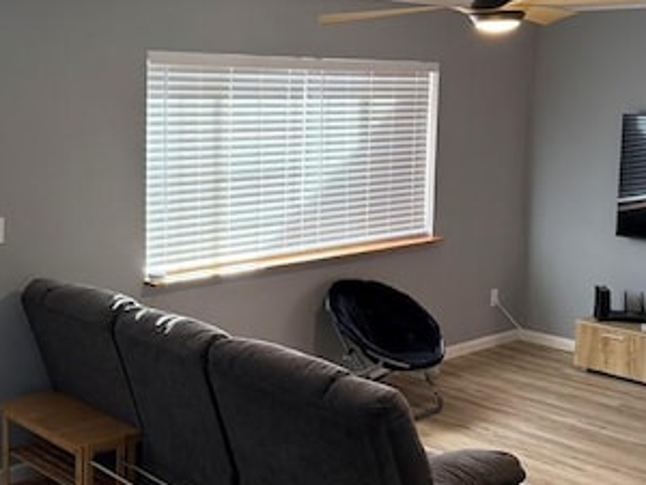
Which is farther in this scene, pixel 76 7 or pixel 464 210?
pixel 464 210

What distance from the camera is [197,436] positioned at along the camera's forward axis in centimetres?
347

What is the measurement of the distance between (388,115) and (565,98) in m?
1.46

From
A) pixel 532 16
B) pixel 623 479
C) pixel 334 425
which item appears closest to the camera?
pixel 334 425

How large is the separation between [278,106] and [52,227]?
1.60 meters

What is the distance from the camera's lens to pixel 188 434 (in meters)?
3.52

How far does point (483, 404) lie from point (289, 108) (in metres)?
2.05

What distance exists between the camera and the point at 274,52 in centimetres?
529

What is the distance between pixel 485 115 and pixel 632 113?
0.92 meters

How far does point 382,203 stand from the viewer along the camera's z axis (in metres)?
6.23

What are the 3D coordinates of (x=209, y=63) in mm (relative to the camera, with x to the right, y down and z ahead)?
(-578, -913, 4951)

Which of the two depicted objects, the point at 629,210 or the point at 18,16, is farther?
the point at 629,210

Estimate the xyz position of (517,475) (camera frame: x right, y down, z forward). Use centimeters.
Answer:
(62, 74, 327)

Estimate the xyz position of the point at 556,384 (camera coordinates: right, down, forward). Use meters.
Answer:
(1.43, 0.87, 6.30)

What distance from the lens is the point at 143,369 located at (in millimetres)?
3618

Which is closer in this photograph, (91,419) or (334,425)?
(334,425)

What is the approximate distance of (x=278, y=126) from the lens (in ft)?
17.9

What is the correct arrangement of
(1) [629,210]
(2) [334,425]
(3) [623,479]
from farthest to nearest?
(1) [629,210]
(3) [623,479]
(2) [334,425]

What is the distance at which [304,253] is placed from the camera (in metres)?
5.71

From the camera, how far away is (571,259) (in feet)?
23.0

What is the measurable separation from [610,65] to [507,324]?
1935 mm

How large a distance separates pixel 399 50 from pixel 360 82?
1.24 feet

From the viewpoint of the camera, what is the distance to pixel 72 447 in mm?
3689
